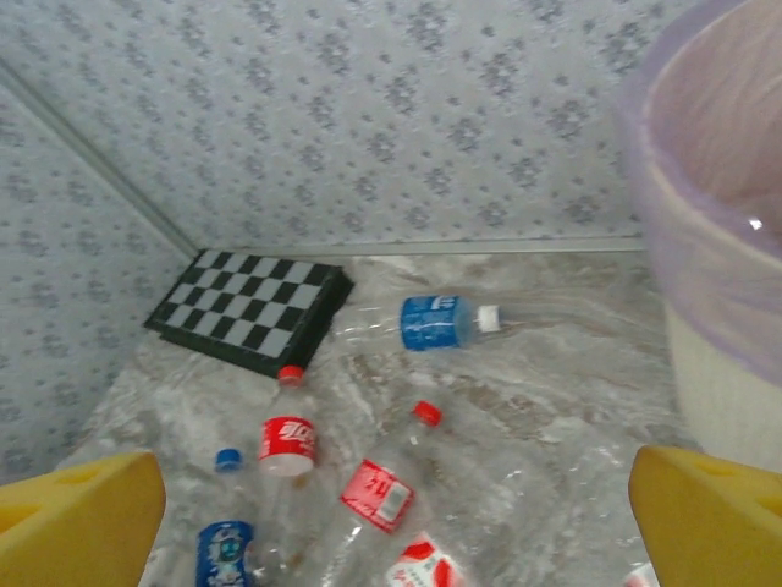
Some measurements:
Q: How do I reposition the tool tip sideways and up or down so it's aimed at the bin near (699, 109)?
A: right 20.0 cm, up 4.9 cm
Q: Please estimate how far the bin lies ahead of the gripper tips along its pointing axis.
A: approx. 26.0 cm
